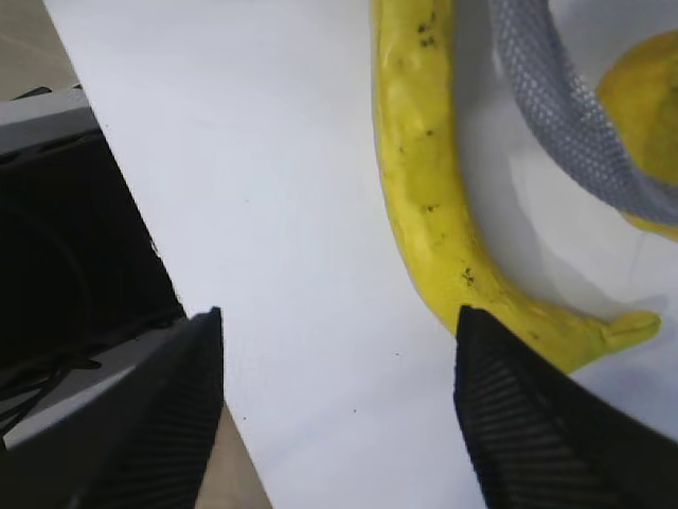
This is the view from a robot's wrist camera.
Robot, is the banana at (424,180) under 3 inches from your finger tips? -> No.
